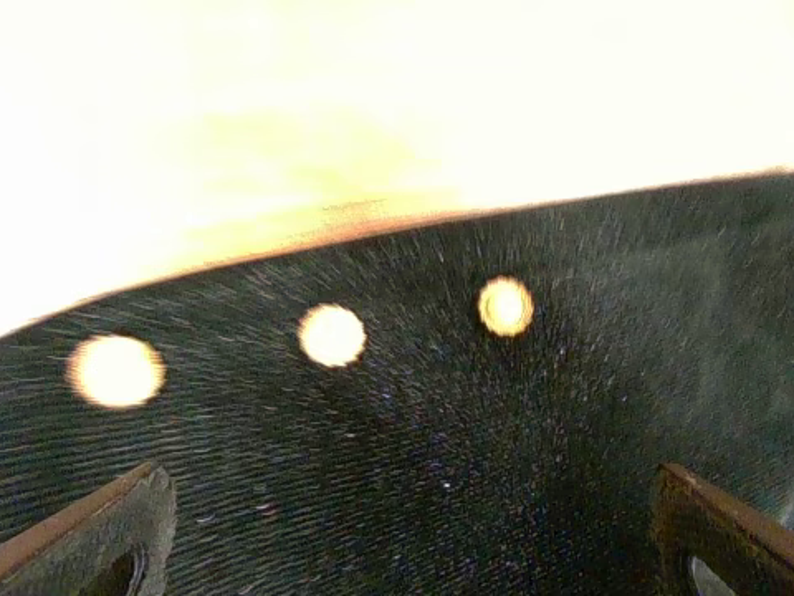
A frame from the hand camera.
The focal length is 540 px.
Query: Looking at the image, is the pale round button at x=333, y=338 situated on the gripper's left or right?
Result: left
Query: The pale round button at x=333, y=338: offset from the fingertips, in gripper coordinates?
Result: left 33 mm / down 37 mm / forward 117 mm
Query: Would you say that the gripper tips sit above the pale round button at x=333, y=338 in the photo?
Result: no
